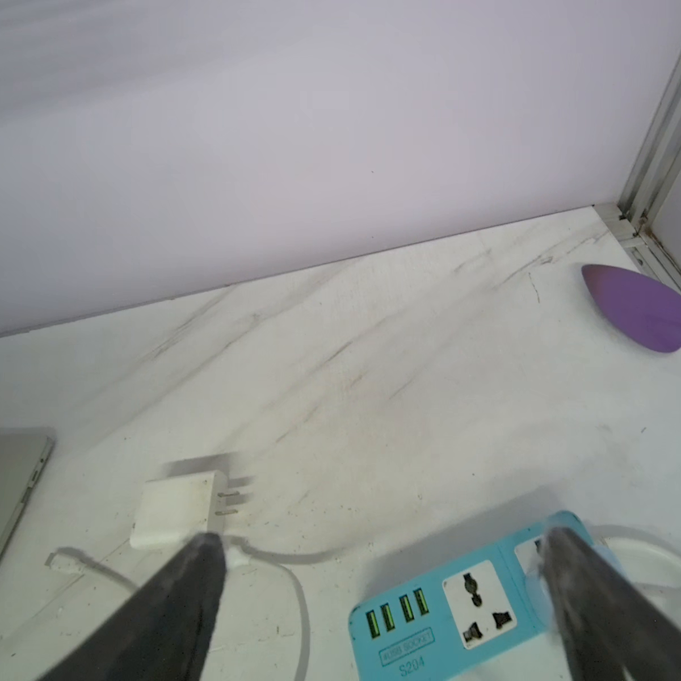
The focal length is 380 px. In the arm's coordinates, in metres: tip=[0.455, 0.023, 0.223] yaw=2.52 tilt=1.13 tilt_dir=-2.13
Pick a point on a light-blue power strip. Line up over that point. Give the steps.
Light-blue power strip: at (410, 639)
Where the gripper would land: (419, 612)
Gap right in the image ≈ -0.007 m
Gap up in the image ≈ -0.012 m
Image right, in the arm's axes = (cos(yaw), sin(yaw)) = (cos(2.52), sin(2.52)) = (-0.813, 0.582)
Image up, in the arm's axes = (-sin(yaw), cos(yaw)) = (-0.582, -0.813)
Move = gap right × image right + gap up × image up = -0.007 × (-0.813, 0.582) + (-0.012) × (-0.582, -0.813) = (0.013, 0.006) m
Goal = tip + move = (0.455, 0.023) + (0.013, 0.006) = (0.468, 0.029) m
Distance to move = √(0.013² + 0.006²) = 0.014 m
Lined up before the move (within 0.02 m)? 0.014 < 0.02, so yes
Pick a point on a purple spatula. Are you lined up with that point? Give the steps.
Purple spatula: at (644, 308)
Where the gripper would land: (419, 612)
Gap right in the image ≈ 0.217 m
Gap up in the image ≈ 0.216 m
Image right, in the arm's axes = (cos(yaw), sin(yaw)) = (cos(2.52), sin(2.52)) = (-0.813, 0.582)
Image up, in the arm's axes = (-sin(yaw), cos(yaw)) = (-0.582, -0.813)
Move = gap right × image right + gap up × image up = 0.217 × (-0.813, 0.582) + 0.216 × (-0.582, -0.813) = (-0.302, -0.049) m
Goal = tip + move = (0.455, 0.023) + (-0.302, -0.049) = (0.153, -0.026) m
Distance to move = √((-0.302)² + (-0.049)²) = 0.306 m
Lined up (within 0.02 m)? 0.306 ≥ 0.02, so no
